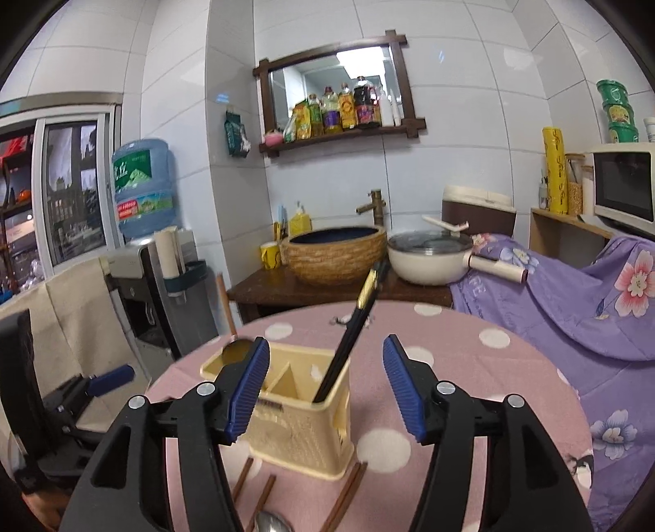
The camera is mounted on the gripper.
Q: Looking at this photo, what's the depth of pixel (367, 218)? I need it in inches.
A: approx. 43.9in
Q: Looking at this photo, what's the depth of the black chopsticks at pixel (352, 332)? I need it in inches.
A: approx. 8.5in
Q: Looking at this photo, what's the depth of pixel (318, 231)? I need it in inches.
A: approx. 41.9in
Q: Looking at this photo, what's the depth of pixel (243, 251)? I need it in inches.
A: approx. 40.6in
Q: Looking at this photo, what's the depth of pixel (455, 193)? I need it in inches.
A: approx. 31.1in
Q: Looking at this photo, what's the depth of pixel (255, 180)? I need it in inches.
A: approx. 43.3in
